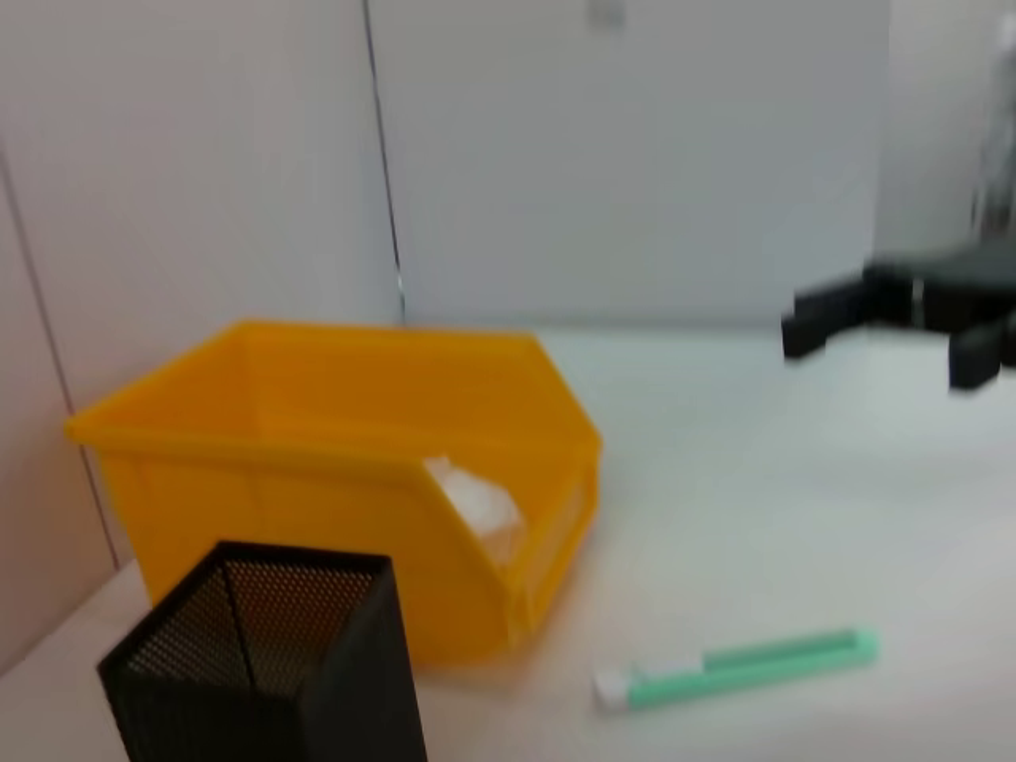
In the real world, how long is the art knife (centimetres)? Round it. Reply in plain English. Roughly 13 cm.
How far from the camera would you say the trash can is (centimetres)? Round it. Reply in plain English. About 40 cm.
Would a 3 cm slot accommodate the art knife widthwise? yes
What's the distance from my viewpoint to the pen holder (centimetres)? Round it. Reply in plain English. 38 cm from the camera.
